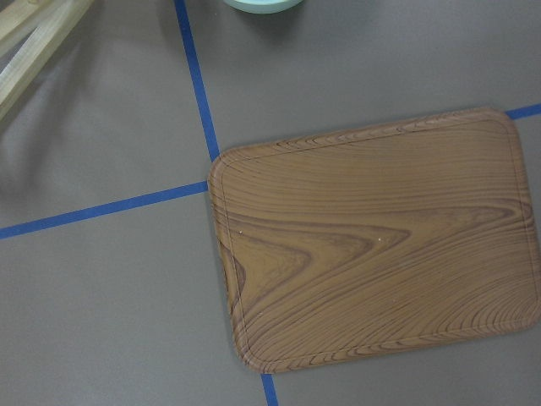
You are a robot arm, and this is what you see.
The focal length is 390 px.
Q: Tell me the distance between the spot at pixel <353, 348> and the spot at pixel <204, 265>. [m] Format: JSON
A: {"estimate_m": 0.160}
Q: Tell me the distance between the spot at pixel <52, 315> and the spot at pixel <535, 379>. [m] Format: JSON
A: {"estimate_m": 0.467}
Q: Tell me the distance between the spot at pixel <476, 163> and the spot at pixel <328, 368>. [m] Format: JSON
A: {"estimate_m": 0.238}
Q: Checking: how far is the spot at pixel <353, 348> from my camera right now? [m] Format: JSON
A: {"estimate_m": 0.365}
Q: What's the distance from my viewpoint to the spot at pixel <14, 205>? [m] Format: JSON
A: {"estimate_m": 0.379}
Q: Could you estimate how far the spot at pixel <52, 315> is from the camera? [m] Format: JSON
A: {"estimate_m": 0.375}
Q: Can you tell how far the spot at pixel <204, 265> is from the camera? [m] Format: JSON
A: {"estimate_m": 0.378}
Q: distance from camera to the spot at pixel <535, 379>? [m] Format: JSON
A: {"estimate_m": 0.375}
